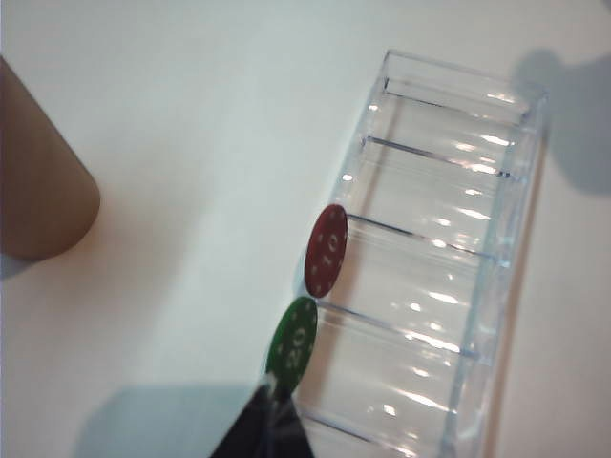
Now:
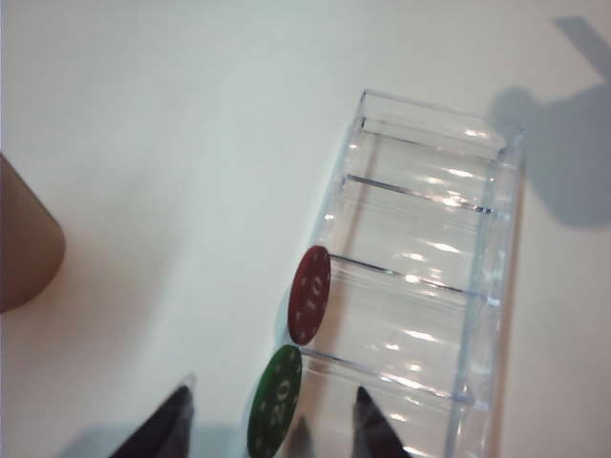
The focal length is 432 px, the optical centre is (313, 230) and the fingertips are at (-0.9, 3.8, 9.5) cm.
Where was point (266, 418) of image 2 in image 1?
[283, 361]
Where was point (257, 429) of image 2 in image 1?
[274, 370]
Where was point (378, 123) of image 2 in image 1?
[401, 84]
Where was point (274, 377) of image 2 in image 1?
[291, 324]
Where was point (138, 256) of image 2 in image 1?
[167, 210]
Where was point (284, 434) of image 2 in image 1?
[300, 377]
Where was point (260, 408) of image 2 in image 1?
[277, 351]
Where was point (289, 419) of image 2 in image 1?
[305, 364]
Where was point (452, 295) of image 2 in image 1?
[466, 257]
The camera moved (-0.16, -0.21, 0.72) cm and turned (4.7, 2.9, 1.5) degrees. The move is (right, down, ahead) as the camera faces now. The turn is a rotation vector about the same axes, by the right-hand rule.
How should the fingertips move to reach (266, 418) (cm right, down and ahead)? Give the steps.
In image 1: (283, 361)
Lens distortion: small
With the camera's turn undone = (283, 361) rotated by (-4.7, -2.9, -1.5) degrees = (264, 403)
Disparity in y = 403 - 418 = -15 px
Pixels from centre = 403 - 230 = 173 px
Depth = (focal length · move down - pixels from centre · move ahead) / disparity = (432 · (-0.21) - 173 · 0.72) / (-15) = (-90.72 - 124.56) / (-15) = -215.28 / (-15) = 14.4 cm
Right of the camera = (x - centre x) · depth / focal length = (266 - 313) · 14.4 / 432 = -1.6 cm
Down from the camera = (y - centre y) · depth / focal length = (418 - 230) · 14.4 / 432 = 6.3 cm
Offset = (right, down, depth) - fingertips = (-1.6, 6.3, 14.4) - (-0.9, 3.8, 9.5) = (-0.7, 2.5, 4.9) cm
Between the fingers? no
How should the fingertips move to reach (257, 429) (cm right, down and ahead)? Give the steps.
In image 1: (274, 370)
Lens distortion: small
With the camera's turn undone = (274, 370) rotated by (-4.7, -2.9, -1.5) degrees = (255, 413)
Disparity in y = 413 - 429 = -16 px
Pixels from centre = 413 - 230 = 183 px
Depth = (focal length · move down - pixels from centre · move ahead) / disparity = (432 · (-0.21) - 183 · 0.72) / (-16) = (-90.72 - 131.76) / (-16) = -222.48 / (-16) = 13.9 cm
Right of the camera = (x - centre x) · depth / focal length = (257 - 313) · 13.9 / 432 = -1.8 cm
Down from the camera = (y - centre y) · depth / focal length = (429 - 230) · 13.9 / 432 = 6.4 cm
Offset = (right, down, depth) - fingertips = (-1.8, 6.4, 13.9) - (-0.9, 3.8, 9.5) = (-0.9, 2.6, 4.4) cm
Between the fingers? no
